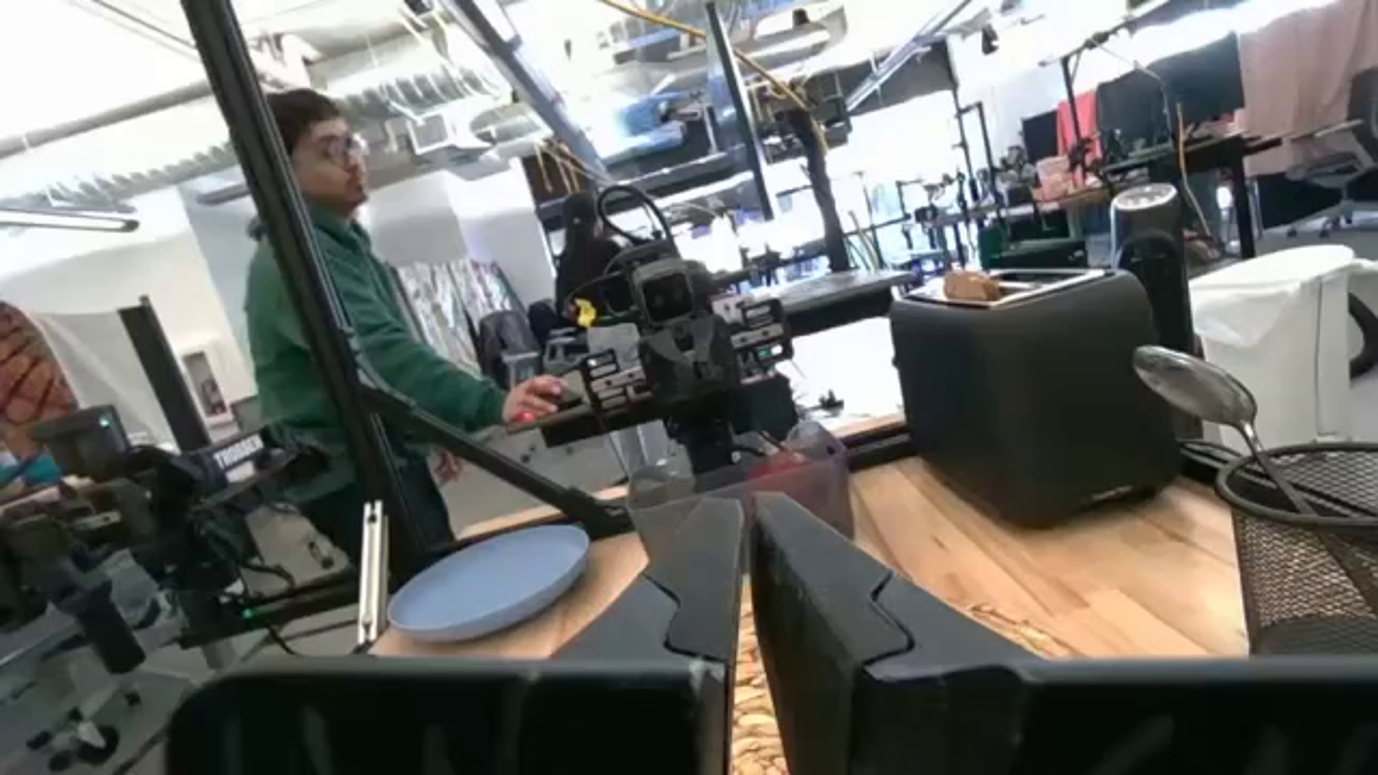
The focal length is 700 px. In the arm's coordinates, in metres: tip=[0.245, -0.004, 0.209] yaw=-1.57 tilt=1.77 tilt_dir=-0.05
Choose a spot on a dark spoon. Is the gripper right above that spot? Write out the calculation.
Dark spoon: at (1196, 392)
Going straight down, the gripper lands: below the picture
Gap right in the picture ≈ 0.261 m
Gap up in the picture ≈ 0.274 m
Picture right, in the arm's axes = (cos(yaw), sin(yaw)) = (cos(-1.57), sin(-1.57)) = (0.001, -1.000)
Picture up, in the arm's axes = (-sin(yaw), cos(yaw)) = (1.000, 0.001)
Move = gap right × picture right + gap up × picture up = 0.261 × (0.001, -1.000) + 0.274 × (1.000, 0.001) = (0.274, -0.261) m
Target = tip + move = (0.245, -0.004) + (0.274, -0.261) = (0.519, -0.265) m
Distance to move = √(0.274² + (-0.261)²) = 0.378 m
Lined up (within 0.02 m)? 0.378 ≥ 0.02, so no
